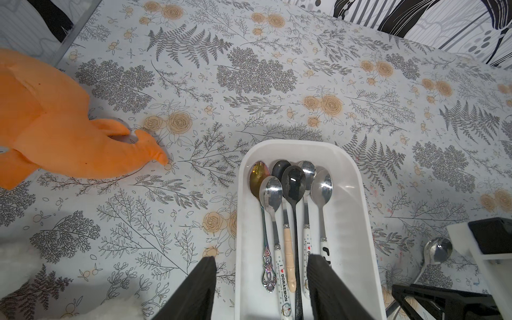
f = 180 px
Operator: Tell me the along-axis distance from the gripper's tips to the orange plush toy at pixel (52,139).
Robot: 0.131 m
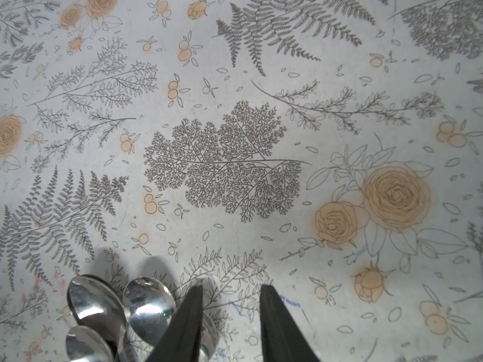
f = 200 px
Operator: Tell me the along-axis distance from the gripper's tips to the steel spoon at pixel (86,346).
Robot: 0.019 m
